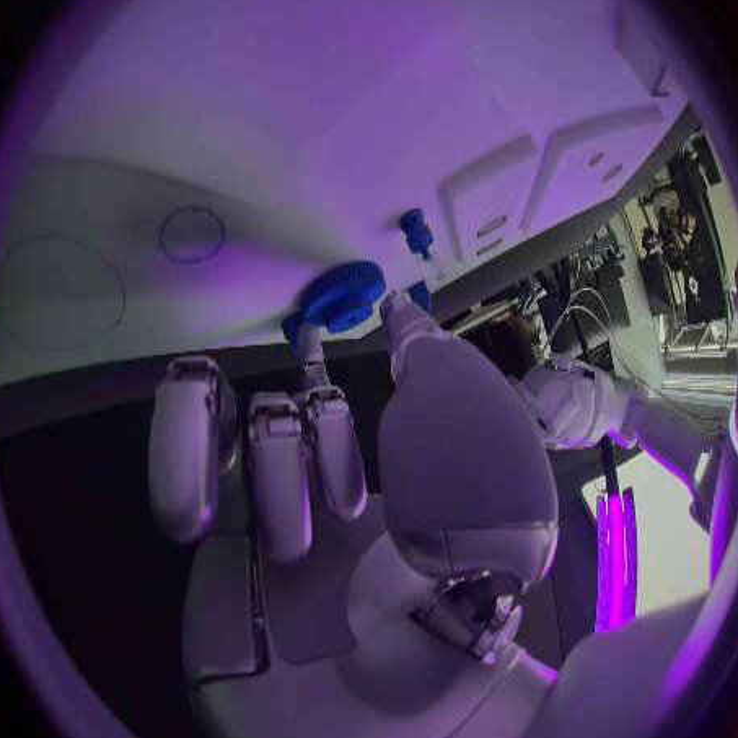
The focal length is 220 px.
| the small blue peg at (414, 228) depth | 4.0 inches |
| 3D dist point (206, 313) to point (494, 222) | 7.3 inches |
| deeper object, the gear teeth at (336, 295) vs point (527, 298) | Point (527, 298) |
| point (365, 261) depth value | 5.0 inches |
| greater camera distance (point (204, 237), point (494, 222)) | Point (494, 222) |
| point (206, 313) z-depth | 3.8 inches |
